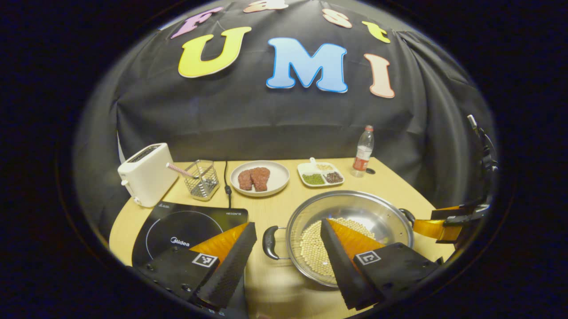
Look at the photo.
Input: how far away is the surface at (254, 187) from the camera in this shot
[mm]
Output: 481 mm
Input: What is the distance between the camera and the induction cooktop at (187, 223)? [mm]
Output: 247 mm
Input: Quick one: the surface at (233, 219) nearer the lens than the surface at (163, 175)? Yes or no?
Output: yes
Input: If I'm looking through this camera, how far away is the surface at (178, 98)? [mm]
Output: 448 mm
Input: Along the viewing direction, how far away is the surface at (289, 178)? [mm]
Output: 537 mm
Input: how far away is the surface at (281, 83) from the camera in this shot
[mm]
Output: 498 mm
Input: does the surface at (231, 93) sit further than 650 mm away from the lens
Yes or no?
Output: no
